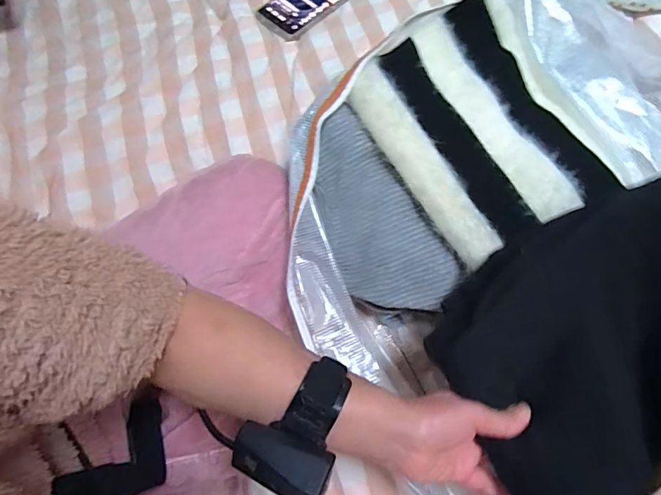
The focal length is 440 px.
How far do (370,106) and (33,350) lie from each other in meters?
0.347

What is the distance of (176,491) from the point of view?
1.623 ft

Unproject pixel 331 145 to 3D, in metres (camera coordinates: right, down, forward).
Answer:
(0.004, -0.112, 0.473)

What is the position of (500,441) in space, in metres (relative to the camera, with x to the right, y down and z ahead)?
(0.143, 0.161, 0.361)

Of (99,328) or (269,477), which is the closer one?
(99,328)

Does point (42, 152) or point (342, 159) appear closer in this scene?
point (342, 159)

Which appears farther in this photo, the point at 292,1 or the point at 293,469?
the point at 292,1

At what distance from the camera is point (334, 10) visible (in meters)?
0.653

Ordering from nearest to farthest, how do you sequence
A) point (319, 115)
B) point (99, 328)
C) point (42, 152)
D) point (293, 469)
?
point (99, 328) → point (293, 469) → point (319, 115) → point (42, 152)

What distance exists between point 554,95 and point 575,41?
2.82 inches

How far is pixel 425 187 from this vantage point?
43.1 centimetres

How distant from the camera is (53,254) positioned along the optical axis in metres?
0.255

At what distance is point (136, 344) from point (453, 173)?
30.3 cm

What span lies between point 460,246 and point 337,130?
0.598ft

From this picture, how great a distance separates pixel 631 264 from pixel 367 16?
52.0 cm

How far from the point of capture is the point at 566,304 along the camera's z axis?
345mm

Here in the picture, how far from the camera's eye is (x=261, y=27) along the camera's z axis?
65.0 cm

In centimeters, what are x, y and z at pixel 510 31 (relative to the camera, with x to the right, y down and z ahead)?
(19.8, -23.7, 43.7)

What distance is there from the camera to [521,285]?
37.4 centimetres

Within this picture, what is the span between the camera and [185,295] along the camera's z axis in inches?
13.03

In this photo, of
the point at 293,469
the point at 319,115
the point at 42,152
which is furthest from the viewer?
the point at 42,152

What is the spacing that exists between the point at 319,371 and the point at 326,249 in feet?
0.560

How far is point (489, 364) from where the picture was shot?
356 millimetres
